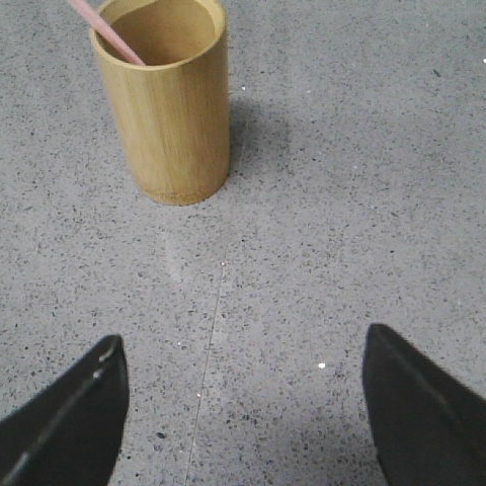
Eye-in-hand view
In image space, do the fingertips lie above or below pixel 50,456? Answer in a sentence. The fingertips appear above pixel 50,456 in the picture.
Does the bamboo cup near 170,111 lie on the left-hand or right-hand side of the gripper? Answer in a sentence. With the gripper as reference, the bamboo cup near 170,111 sits to the left.
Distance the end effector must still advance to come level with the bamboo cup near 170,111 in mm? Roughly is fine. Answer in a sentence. Looking down the gripper's axis, the fingertips are behind the bamboo cup near 170,111 by 208 millimeters.
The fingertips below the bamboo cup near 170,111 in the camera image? Yes.
